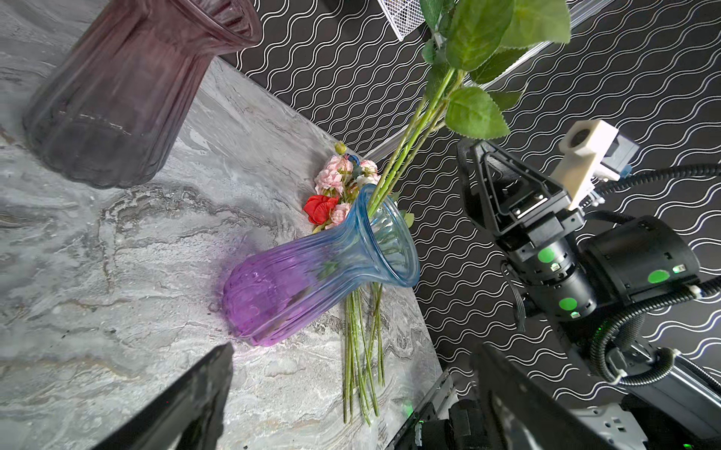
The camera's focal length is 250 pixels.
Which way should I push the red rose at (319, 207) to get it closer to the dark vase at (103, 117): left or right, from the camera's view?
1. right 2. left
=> 2
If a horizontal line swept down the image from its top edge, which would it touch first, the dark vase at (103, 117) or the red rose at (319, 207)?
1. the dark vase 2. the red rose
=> 1
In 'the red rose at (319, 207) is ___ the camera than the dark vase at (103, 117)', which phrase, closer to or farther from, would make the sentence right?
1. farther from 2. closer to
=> 1
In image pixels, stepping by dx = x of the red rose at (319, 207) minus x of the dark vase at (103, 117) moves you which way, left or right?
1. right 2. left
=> 1
